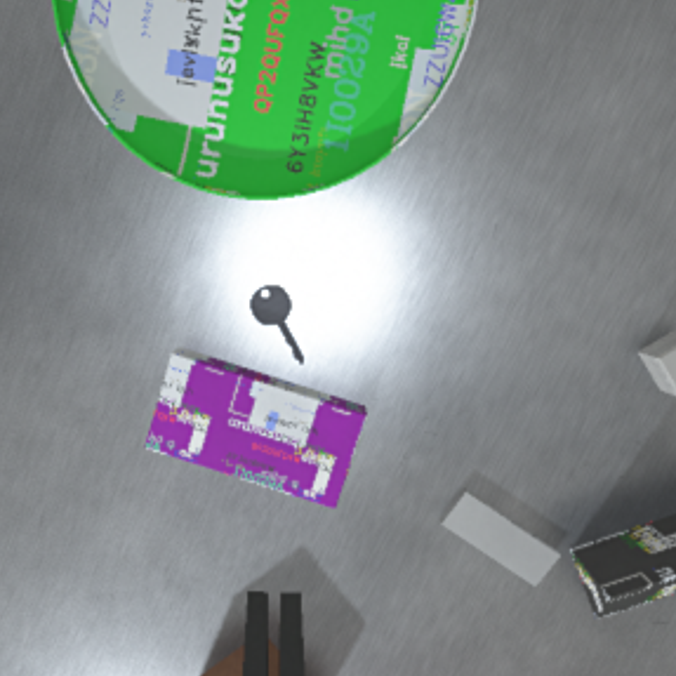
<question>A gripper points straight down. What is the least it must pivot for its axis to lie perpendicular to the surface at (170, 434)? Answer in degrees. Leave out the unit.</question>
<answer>0</answer>
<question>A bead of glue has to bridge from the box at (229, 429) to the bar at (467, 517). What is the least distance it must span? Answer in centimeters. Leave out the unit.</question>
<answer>6</answer>
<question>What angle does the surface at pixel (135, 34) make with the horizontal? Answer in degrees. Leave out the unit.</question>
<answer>0</answer>
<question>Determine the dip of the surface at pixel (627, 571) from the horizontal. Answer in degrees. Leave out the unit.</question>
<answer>90</answer>
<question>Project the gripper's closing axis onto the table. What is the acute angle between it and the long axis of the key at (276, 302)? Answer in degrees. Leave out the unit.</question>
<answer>53</answer>
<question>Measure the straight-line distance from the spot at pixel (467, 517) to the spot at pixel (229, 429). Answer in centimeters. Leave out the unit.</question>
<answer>15</answer>
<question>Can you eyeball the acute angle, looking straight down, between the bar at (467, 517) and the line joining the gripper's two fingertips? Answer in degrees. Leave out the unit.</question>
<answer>33</answer>
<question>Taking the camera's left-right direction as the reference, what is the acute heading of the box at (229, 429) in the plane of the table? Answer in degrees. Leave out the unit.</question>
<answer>18</answer>
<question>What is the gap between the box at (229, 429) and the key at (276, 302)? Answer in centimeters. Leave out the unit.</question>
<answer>1</answer>
